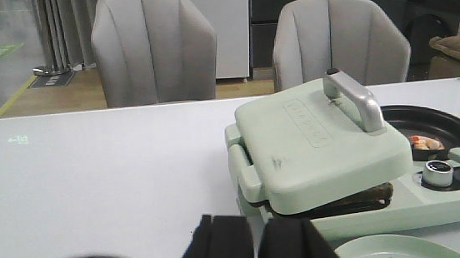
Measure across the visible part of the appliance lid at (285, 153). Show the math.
Real size ≈ 19.3 cm
Edge pixels: (232, 173), (381, 119)
Apparent size = √((381 - 232)² + (173 - 119)²) = 158 px
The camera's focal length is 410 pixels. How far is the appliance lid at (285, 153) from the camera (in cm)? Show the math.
Distance from the camera = focal length · real size / apparent size = 410 · 19.3 / 158 = 50.1 cm
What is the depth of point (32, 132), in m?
0.787
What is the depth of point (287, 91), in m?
0.621
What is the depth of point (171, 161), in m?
0.685
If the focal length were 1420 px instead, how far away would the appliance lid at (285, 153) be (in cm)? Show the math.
Distance from the camera = focal length · real size / apparent size = 1420 · 19.3 / 158 = 173.5 cm
